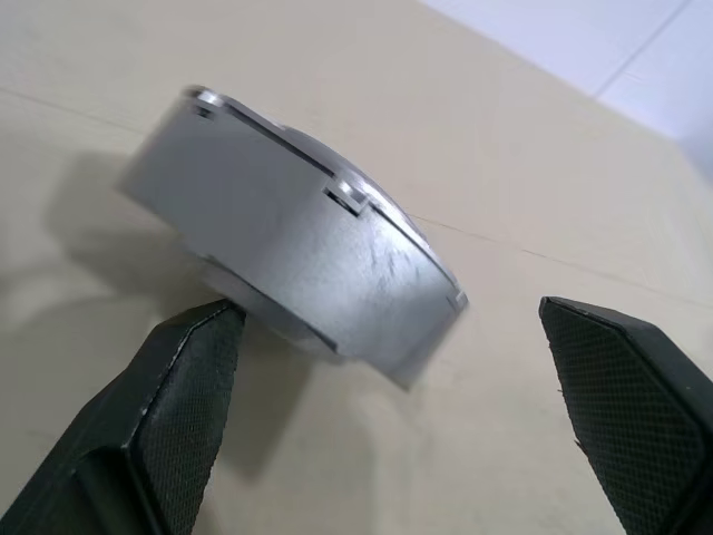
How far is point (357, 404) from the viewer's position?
0.142 metres

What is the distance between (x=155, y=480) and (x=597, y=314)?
80 mm

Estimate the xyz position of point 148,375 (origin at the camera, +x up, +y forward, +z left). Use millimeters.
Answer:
(-16, 65, 31)

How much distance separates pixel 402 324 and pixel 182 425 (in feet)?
0.164

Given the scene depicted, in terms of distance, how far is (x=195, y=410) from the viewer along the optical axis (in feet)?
0.240

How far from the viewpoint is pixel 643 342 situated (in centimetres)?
7.2

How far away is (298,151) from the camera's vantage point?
93 millimetres

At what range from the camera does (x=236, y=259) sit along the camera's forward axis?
0.085 m

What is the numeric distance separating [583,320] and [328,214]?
5.5 cm

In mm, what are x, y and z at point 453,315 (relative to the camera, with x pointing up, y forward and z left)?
(-12, 111, -24)

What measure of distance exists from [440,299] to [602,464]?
4.6cm

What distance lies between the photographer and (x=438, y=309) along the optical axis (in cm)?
10.5

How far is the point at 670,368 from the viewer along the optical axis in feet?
0.217

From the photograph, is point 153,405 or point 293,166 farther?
point 293,166

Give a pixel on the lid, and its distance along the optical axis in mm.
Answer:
(292,243), 88 mm

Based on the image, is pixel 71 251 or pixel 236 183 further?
pixel 71 251

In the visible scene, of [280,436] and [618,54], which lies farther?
[618,54]

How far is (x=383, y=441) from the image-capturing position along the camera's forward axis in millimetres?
140
